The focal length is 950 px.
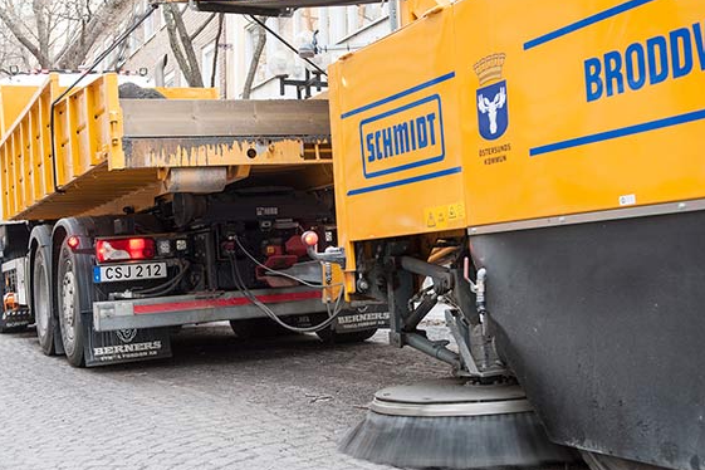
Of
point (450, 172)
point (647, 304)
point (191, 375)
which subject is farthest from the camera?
point (191, 375)

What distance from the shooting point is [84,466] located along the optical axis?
16.1 feet

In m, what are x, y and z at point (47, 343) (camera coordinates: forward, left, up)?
(10.10, 3.26, -1.16)

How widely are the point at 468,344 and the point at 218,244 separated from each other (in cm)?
414

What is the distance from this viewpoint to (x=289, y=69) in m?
9.90

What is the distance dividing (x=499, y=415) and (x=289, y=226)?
15.0 feet

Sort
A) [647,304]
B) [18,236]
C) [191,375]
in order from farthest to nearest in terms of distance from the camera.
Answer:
[18,236] > [191,375] > [647,304]

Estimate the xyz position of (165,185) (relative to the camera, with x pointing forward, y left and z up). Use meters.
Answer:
(7.11, 1.40, 0.37)

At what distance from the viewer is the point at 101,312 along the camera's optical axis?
779cm

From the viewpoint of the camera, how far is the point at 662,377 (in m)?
3.34

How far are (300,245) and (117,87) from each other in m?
2.32

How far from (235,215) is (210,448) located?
11.0 feet

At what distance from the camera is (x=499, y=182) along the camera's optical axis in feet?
12.9

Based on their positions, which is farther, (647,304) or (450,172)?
(450,172)

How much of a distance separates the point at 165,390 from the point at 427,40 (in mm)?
4069

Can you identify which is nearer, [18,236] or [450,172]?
[450,172]

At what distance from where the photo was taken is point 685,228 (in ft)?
10.4

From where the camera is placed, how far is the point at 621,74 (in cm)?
335

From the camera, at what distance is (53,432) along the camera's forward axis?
5.85 meters

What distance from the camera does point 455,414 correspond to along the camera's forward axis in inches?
167

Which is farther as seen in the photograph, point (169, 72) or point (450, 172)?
point (169, 72)

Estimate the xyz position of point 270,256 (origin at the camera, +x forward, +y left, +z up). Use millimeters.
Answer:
(8406, 724, -195)

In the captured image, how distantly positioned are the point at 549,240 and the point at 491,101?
644mm
